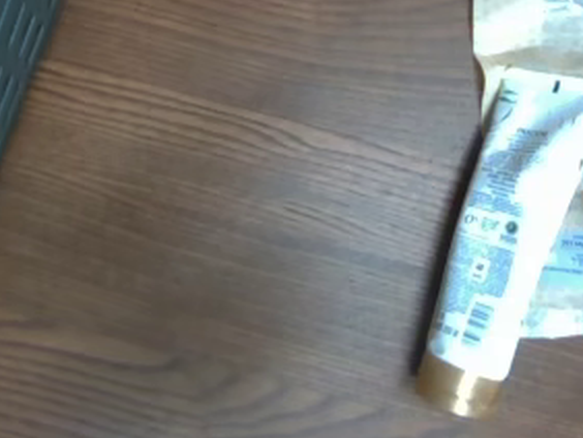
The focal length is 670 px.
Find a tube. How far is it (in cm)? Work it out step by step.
Pixel: (553, 112)
Endpoints: (457, 414), (564, 77)
Size in pixels = √((564 − 457)² + (414 − 77)²) = 354 px
Actual size ≈ 21.7 cm
Distance from the camera = focal length × actual size / size in pixels = 670 × 21.7 / 354 = 41.1 cm
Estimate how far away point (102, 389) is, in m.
0.420
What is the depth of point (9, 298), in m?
0.426
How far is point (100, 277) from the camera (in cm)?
42.9
